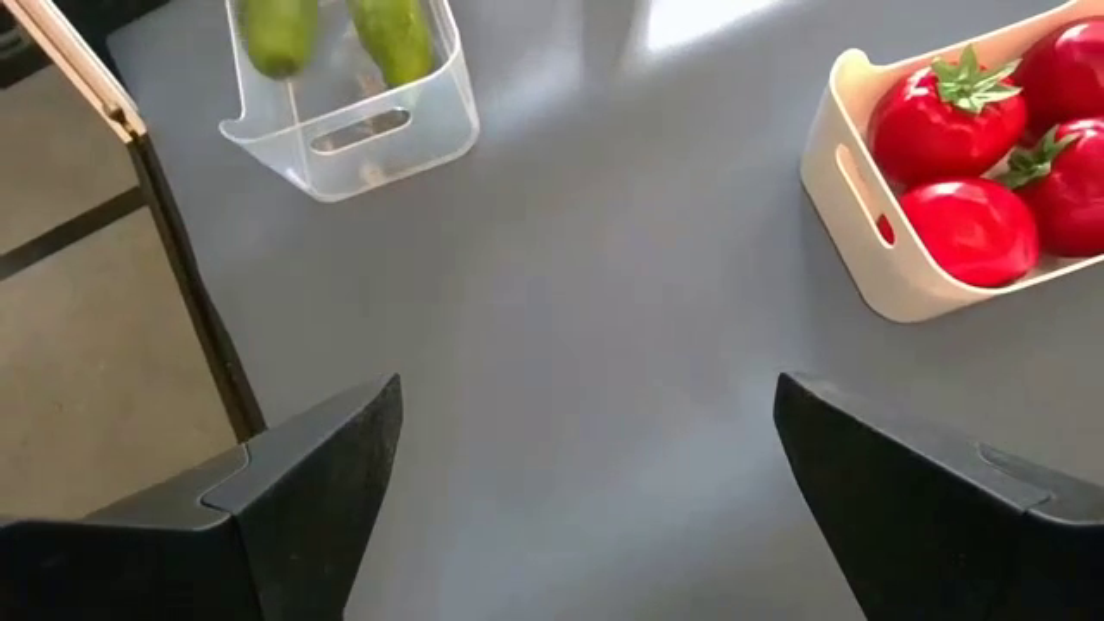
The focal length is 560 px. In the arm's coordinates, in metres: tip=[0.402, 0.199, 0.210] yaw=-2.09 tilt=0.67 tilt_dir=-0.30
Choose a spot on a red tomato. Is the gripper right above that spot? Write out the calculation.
Red tomato: pixel (1056, 175)
Going straight down, the gripper lands at: (635, 456)
Error right in the image ≈ 0.213 m
Error up in the image ≈ 0.132 m
Image right, in the arm's axes = (cos(yaw), sin(yaw)) = (cos(-2.09), sin(-2.09)) = (-0.496, -0.868)
Image up, in the arm's axes = (-sin(yaw), cos(yaw)) = (0.868, -0.496)
Move = error right × image right + error up × image up = 0.213 × (-0.496, -0.868) + 0.132 × (0.868, -0.496) = (0.009, -0.250) m
Target = tip + move = (0.402, 0.199) + (0.009, -0.250) = (0.411, -0.051) m
Distance to move = √(0.009² + (-0.250)²) = 0.250 m
Lined up (within 0.02 m)? 0.250 ≥ 0.02, so no
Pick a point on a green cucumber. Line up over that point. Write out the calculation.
Green cucumber: pixel (397, 57)
Going straight down, the gripper lands at: (635, 456)
Error right in the image ≈ -0.143 m
Error up in the image ≈ 0.251 m
Image right, in the arm's axes = (cos(yaw), sin(yaw)) = (cos(-2.09), sin(-2.09)) = (-0.496, -0.868)
Image up, in the arm's axes = (-sin(yaw), cos(yaw)) = (0.868, -0.496)
Move = error right × image right + error up × image up = -0.143 × (-0.496, -0.868) + 0.251 × (0.868, -0.496) = (0.289, 0.000) m
Target = tip + move = (0.402, 0.199) + (0.289, 0.000) = (0.691, 0.199) m
Distance to move = √(0.289² + 0.000²) = 0.289 m
Lined up before moving (within 0.02 m)? 0.289 ≥ 0.02, so no
